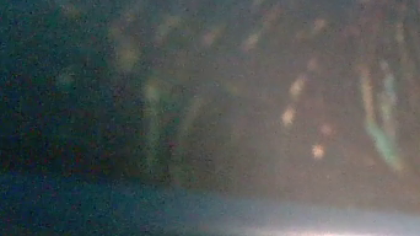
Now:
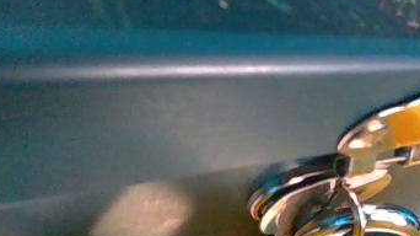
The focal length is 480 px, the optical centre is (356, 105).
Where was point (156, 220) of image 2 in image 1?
out of view
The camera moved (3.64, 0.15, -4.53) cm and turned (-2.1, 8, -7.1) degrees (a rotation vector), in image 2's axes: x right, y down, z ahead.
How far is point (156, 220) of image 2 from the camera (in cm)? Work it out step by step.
In image 1: out of view, so can't triangulate
Depth by eye ≈ 6.9 cm
